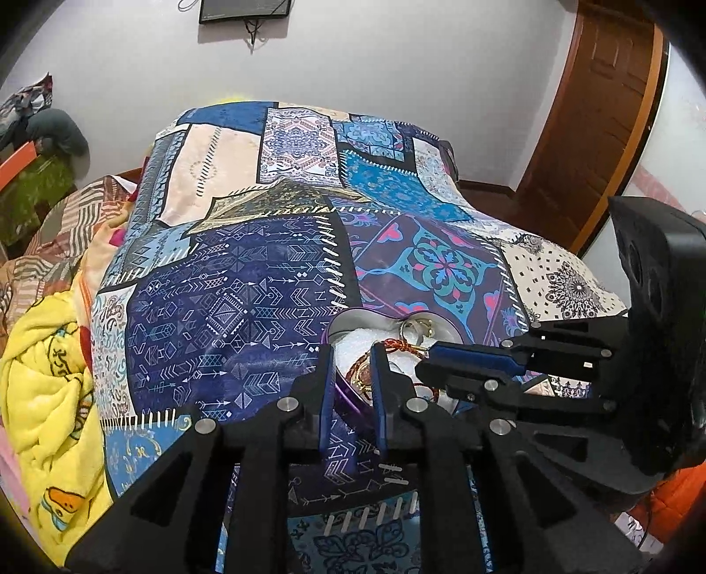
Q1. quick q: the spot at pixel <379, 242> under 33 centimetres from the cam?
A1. Yep.

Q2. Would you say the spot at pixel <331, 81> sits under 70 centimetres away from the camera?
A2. Nope.

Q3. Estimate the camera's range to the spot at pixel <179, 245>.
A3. 23.2 centimetres.

